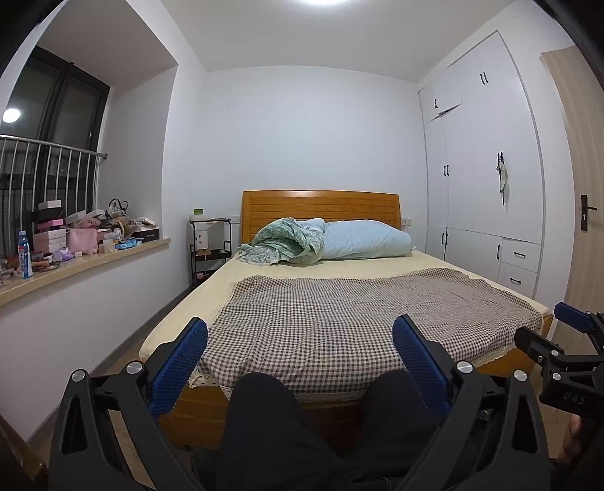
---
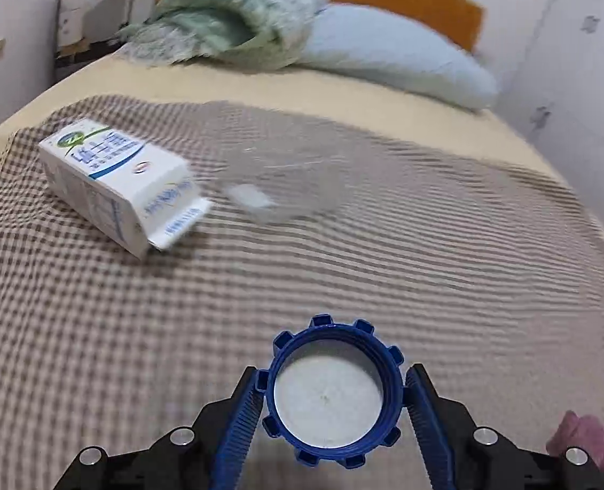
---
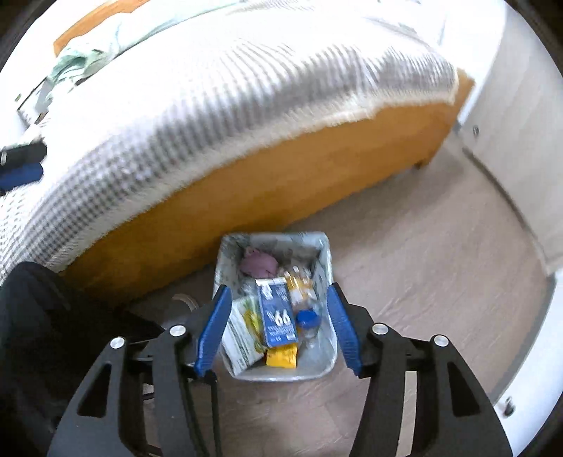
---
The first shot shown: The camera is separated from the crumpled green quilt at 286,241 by 5.3 ft.
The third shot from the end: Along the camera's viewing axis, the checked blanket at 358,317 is 2.5 ft out.
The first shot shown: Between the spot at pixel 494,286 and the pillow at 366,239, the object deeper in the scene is the pillow at 366,239.
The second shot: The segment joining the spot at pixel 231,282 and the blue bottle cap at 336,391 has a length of 0.6 ft.
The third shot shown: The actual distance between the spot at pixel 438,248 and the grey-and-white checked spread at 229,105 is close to 2.2 ft.
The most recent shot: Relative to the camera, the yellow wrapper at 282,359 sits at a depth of 1.3 ft.
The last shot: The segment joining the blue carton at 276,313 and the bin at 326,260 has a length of 0.5 ft.
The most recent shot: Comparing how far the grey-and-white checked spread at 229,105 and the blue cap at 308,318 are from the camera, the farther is the blue cap.
